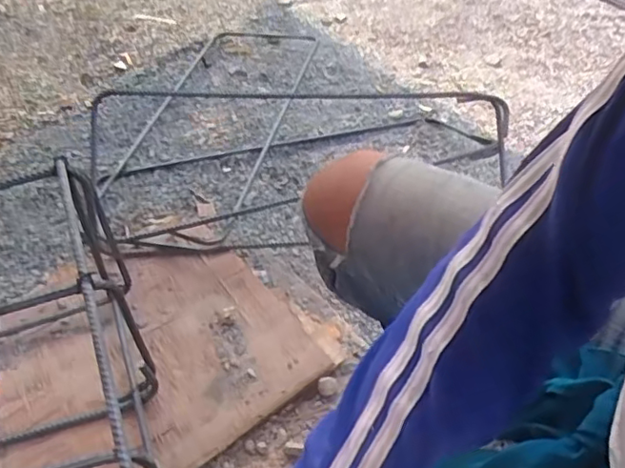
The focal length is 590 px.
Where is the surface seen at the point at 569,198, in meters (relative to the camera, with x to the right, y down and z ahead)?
(0.117, -0.016, 0.278)

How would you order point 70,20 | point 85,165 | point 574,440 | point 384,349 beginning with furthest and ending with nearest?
point 70,20
point 85,165
point 574,440
point 384,349

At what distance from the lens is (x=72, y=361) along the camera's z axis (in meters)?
0.792

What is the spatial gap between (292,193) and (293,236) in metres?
0.105

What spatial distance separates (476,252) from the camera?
0.318m

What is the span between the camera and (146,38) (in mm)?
1404

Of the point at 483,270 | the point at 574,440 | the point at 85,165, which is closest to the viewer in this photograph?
the point at 483,270

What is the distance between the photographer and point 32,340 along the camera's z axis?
811 millimetres

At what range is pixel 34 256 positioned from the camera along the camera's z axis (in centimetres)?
93.0

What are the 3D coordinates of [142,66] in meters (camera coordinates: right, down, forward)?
(-0.377, -0.370, 1.329)

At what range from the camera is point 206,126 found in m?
1.223

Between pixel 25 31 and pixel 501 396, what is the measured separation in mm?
1379

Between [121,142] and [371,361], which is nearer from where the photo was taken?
[371,361]

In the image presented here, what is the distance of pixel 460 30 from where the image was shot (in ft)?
5.227

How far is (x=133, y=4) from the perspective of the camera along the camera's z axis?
4.888 feet

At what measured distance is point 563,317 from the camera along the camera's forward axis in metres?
0.304

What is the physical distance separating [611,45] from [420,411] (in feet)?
5.102

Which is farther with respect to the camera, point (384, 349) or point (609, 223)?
point (384, 349)

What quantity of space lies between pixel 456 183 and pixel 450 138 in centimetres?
73.7

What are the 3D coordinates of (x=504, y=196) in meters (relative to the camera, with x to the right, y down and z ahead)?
(0.099, -0.019, 0.313)

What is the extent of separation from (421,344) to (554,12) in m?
1.617

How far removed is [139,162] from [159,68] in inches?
12.92

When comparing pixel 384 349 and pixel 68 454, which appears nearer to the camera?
pixel 384 349
